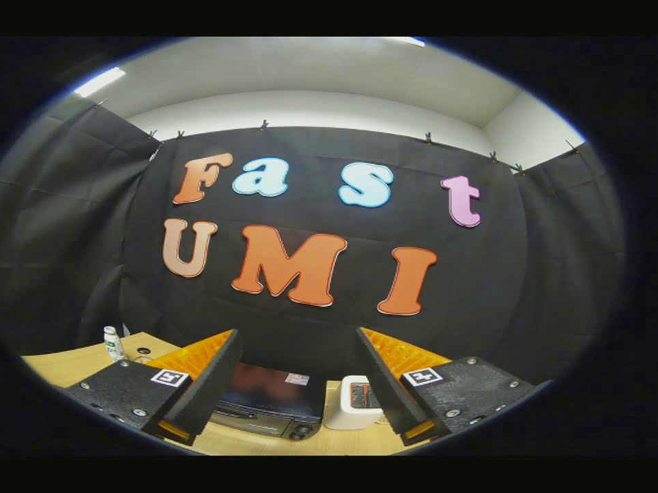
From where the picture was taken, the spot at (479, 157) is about 80.8 cm away.
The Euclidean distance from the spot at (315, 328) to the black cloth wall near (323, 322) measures 3.8 cm.
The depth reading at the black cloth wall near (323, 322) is 74.9 cm.
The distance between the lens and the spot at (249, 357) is 74.2 cm.
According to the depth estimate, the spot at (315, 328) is 74.8 cm from the camera.
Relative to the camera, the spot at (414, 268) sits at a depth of 75.6 cm.
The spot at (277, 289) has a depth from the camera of 76.4 cm.
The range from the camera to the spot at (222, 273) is 78.0 cm.
